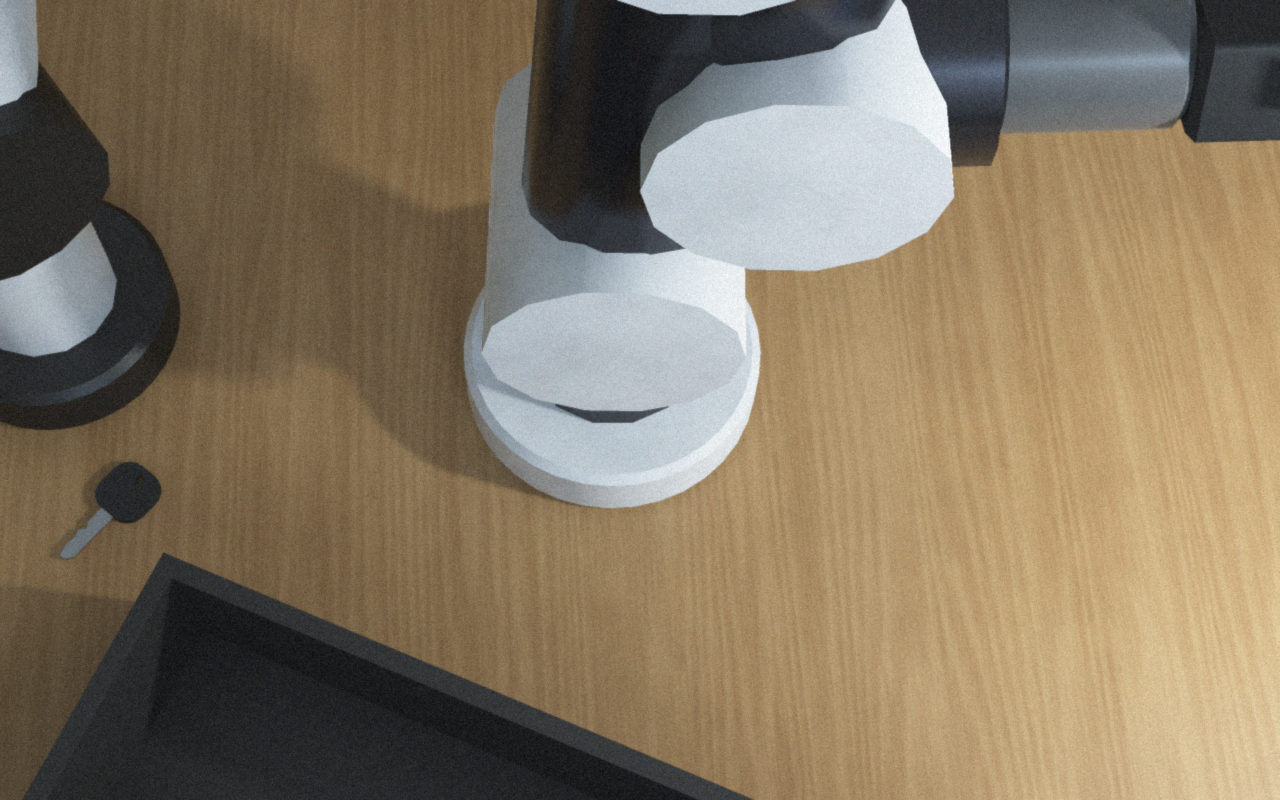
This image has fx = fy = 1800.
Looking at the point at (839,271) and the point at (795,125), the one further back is the point at (839,271).
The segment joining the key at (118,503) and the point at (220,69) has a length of two hundred fifty-three millimetres.
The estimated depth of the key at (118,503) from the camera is eight hundred fifty millimetres.
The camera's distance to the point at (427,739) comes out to eight hundred six millimetres.
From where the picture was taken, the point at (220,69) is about nine hundred sixty-two millimetres away.
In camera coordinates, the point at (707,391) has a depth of seven hundred sixty-eight millimetres.
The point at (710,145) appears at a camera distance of five hundred ninety-six millimetres.
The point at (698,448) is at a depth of eight hundred thirty-seven millimetres.
